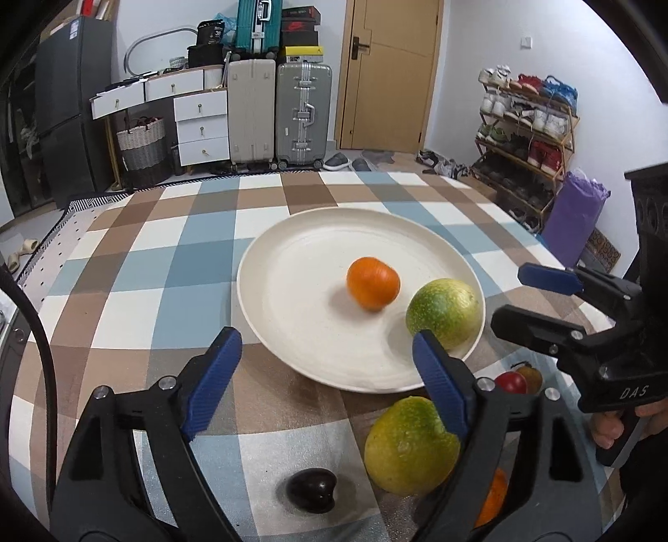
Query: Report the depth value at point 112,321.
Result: approximately 0.16m
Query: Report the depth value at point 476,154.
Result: approximately 1.70m
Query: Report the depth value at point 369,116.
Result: approximately 2.01m
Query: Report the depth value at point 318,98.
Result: approximately 1.38m
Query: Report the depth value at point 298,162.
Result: approximately 1.63m
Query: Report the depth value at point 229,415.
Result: approximately 0.13m
